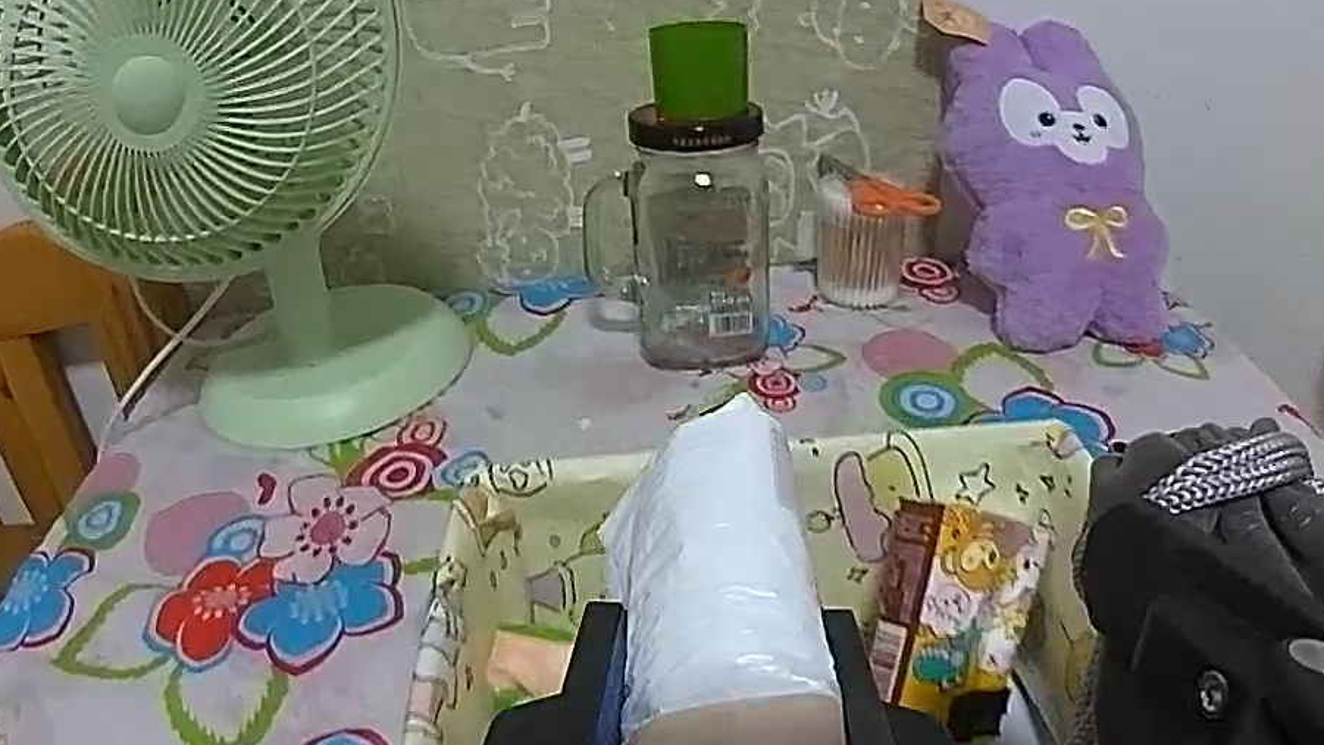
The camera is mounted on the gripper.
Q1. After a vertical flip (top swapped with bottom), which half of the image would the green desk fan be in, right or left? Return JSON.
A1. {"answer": "left"}

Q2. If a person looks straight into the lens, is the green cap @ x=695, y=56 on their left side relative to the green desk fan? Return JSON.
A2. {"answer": "yes"}

